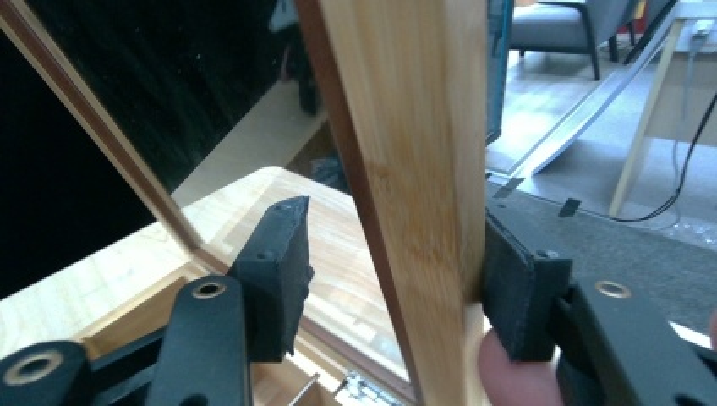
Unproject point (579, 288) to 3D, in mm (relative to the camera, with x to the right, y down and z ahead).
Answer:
(42, 16, 69)

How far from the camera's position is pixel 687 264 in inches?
45.96

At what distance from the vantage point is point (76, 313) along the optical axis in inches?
14.01

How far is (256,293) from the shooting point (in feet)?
0.250

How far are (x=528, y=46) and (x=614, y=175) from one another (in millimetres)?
1358

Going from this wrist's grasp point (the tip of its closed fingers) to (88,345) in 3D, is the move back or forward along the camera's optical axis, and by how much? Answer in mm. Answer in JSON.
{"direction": "forward", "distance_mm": 117}

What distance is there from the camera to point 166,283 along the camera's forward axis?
266 mm

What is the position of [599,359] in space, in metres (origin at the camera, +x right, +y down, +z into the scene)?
(0.039, 0.025, 0.058)

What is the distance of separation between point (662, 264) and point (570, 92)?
5.364ft

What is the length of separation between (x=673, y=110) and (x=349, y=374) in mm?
1388

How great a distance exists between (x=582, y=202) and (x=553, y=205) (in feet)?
0.385

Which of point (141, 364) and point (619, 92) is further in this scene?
point (619, 92)

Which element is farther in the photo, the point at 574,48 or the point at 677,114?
the point at 574,48

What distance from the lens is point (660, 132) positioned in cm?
116.7

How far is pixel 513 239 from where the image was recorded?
0.079 metres

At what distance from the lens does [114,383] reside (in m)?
0.064

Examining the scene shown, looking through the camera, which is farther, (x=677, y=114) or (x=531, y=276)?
(x=677, y=114)

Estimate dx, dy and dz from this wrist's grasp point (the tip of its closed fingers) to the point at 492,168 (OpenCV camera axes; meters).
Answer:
(0.649, -0.181, 1.662)

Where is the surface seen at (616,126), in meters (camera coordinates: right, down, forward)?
(1.418, -0.426, 1.989)

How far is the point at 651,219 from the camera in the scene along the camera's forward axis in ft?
4.477

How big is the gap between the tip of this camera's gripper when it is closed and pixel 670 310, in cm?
131.9

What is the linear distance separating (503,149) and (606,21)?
134.2cm

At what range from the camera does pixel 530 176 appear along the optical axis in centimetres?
170.6

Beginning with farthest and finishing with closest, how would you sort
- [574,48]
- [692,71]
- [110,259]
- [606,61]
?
[606,61] > [574,48] > [692,71] > [110,259]

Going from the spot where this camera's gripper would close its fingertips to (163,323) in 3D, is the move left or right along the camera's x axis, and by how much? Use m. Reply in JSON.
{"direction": "left", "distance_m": 0.149}

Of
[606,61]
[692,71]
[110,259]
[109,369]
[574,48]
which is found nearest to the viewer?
[109,369]

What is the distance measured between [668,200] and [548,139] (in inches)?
25.06
